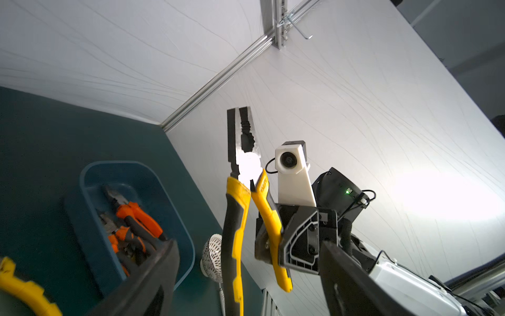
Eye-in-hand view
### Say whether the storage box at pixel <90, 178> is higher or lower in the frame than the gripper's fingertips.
higher

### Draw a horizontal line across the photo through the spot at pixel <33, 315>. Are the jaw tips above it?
yes

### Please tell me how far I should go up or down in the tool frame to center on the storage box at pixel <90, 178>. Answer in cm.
down: 9.1

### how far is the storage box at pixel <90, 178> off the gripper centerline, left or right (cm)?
left: 28.2

